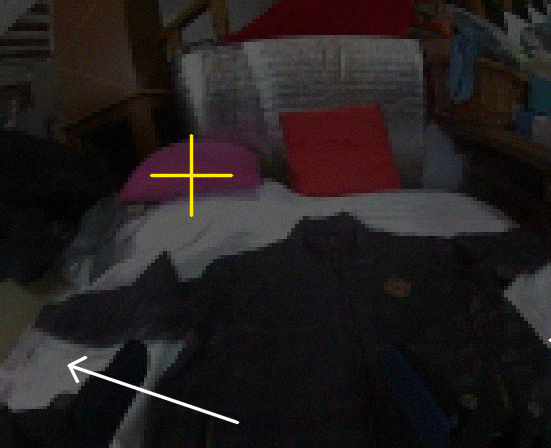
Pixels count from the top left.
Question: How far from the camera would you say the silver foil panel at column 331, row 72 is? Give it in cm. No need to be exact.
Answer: 96

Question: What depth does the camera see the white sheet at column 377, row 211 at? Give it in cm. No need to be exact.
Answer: 69

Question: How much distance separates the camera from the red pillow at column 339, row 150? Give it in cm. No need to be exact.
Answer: 95

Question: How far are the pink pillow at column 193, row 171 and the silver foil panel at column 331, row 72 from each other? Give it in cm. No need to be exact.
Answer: 69

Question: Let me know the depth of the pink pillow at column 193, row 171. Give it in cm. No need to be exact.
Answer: 68

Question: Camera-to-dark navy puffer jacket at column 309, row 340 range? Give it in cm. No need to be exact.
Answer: 33

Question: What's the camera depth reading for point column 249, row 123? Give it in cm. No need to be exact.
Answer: 108

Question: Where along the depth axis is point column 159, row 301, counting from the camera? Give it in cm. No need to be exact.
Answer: 36

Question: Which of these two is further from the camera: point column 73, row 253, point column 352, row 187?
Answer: point column 352, row 187

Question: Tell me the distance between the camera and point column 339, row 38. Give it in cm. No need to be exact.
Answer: 88

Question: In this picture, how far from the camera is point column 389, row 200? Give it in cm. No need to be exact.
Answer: 77

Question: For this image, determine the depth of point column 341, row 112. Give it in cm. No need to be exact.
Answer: 101

